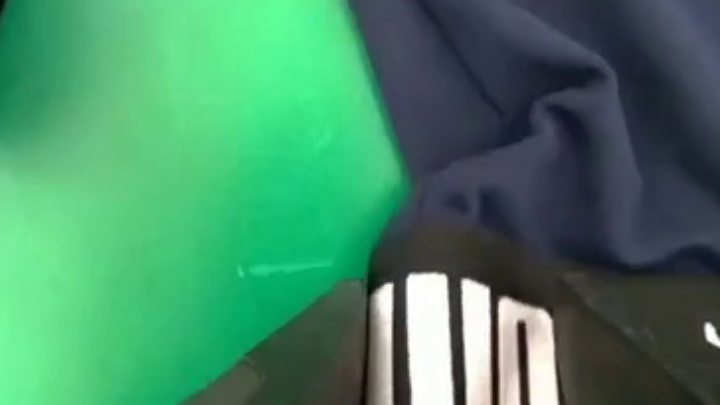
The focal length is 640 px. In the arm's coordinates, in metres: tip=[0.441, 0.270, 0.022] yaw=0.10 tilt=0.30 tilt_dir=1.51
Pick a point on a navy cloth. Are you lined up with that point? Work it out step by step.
Navy cloth: at (697, 40)
Going straight down, the gripper lands at: (458, 318)
Offset right in the image ≈ 0.047 m
Offset up in the image ≈ 0.050 m
Image right, in the arm's axes = (cos(yaw), sin(yaw)) = (cos(0.10), sin(0.10)) = (0.995, 0.100)
Image up, in the arm's axes = (-sin(yaw), cos(yaw)) = (-0.100, 0.995)
Move = offset right × image right + offset up × image up = 0.047 × (0.995, 0.100) + 0.050 × (-0.100, 0.995) = (0.042, 0.054) m
Goal = tip + move = (0.441, 0.270) + (0.042, 0.054) = (0.483, 0.324) m
Distance to move = √(0.042² + 0.054²) = 0.068 m
Lined up (within 0.02 m)? 0.068 ≥ 0.02, so no
